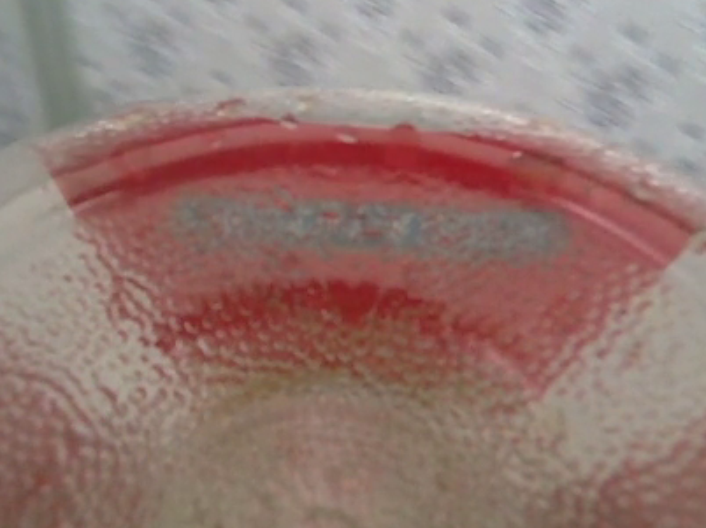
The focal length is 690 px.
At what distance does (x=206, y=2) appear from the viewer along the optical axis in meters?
0.499

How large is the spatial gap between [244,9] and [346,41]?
0.079 m

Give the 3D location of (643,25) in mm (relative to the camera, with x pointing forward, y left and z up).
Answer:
(461, -190, 157)

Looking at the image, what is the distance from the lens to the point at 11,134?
20.58 inches

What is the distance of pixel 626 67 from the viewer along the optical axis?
1.572 ft

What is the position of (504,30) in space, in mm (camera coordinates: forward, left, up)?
(478, -104, 161)

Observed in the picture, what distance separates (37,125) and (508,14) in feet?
1.243

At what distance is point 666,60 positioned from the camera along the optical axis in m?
0.472

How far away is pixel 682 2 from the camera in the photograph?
1.469 ft

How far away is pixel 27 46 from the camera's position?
20.05 inches

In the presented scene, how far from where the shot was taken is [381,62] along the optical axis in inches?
19.93

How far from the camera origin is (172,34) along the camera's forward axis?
0.520 m

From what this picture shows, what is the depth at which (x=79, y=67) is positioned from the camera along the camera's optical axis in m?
0.551

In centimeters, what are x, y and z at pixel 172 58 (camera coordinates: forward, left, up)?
(53.4, 14.3, 16.4)
